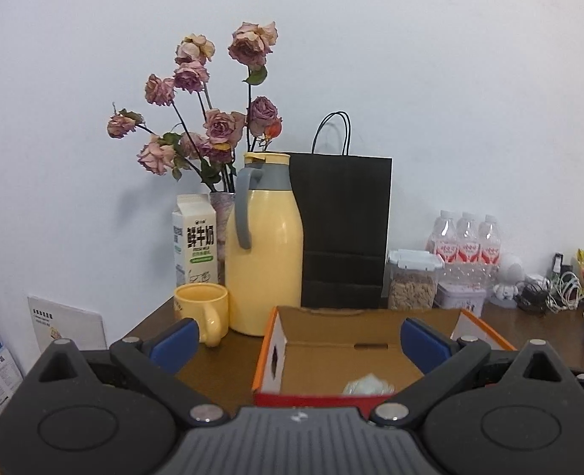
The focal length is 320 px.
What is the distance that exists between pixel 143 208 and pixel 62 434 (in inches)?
33.39

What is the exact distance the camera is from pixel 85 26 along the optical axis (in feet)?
2.362

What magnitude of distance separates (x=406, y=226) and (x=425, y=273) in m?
0.158

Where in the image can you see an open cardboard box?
[327, 342]

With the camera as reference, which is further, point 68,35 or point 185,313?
point 68,35

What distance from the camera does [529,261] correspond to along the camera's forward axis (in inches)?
27.79

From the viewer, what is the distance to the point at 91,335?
0.886 metres

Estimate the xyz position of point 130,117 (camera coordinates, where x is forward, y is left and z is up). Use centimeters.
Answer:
(57.8, 34.5, 25.6)

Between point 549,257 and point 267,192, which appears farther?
point 549,257

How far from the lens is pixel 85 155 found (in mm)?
796

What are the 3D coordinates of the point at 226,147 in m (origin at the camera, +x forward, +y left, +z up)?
(0.547, 0.119, 0.162)

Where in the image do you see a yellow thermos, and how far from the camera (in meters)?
[264,255], 0.515 meters

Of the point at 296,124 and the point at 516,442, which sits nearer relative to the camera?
the point at 516,442

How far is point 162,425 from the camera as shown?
0.171ft

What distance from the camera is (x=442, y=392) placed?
65 millimetres

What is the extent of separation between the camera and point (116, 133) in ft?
1.884

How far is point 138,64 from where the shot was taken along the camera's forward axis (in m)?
0.733

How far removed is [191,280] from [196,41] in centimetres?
46.9

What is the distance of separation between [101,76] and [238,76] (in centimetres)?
46.1
